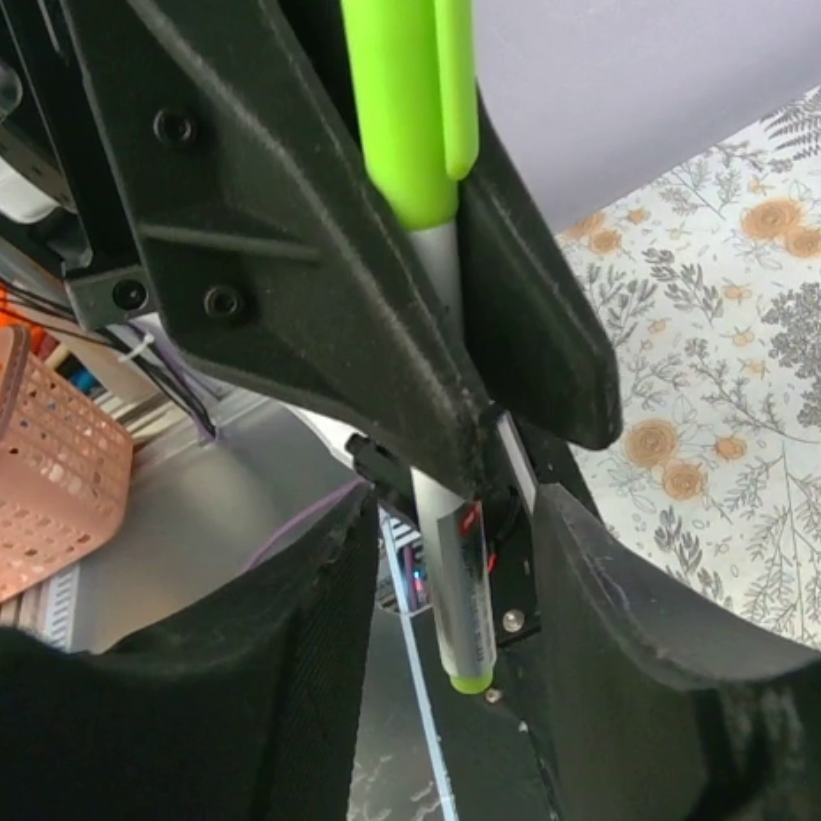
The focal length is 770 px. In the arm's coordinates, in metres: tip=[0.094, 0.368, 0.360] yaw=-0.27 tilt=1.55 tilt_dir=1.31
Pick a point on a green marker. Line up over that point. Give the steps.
Green marker: pixel (406, 9)
Spot straight below the gripper: (458, 499)
Error right in the picture: about 0.038 m (measured parallel to the ground, though from here the point appears left of the landing spot)
Error up in the picture: about -0.001 m
Picture right, in the arm's axes = (cos(yaw), sin(yaw)) = (cos(-0.27), sin(-0.27)) = (0.964, -0.267)
Picture up, in the arm's axes = (-sin(yaw), cos(yaw)) = (0.267, 0.964)
Move = error right * picture right + error up * picture up = 0.038 * (0.964, -0.267) + (-0.001) * (0.267, 0.964) = (0.036, -0.011) m
Target = tip + move = (0.094, 0.368) + (0.036, -0.011) = (0.130, 0.357) m
Length of the move = sqrt(0.036^2 + (-0.011)^2) = 0.038 m
Lined up to begin with (within 0.02 m)? 0.038 >= 0.02, so no
